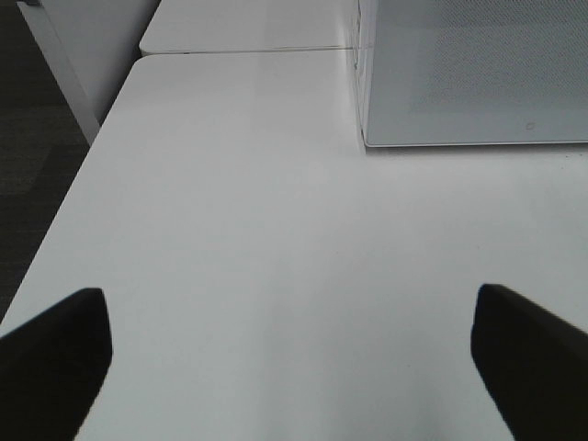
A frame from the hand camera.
[request] what depth is the spot at <210, 415> at
[reply] 356 mm
[request] what depth is the spot at <342, 92> at
[reply] 632 mm
[request] what depth is the spot at <138, 343> at
[reply] 403 mm
[request] what depth is the spot at <53, 177> at
[reply] 1743 mm
[request] what depth is the spot at <473, 177> at
[reply] 503 mm
[request] what depth is the spot at <389, 43> at
[reply] 427 mm
[request] Judge whether the spot at <90, 24> lies more than 1000 mm away from the camera. Yes or no?
[reply] no
[request] what is distance between the spot at <210, 415> and the spot at <389, 43>
[reply] 357 mm
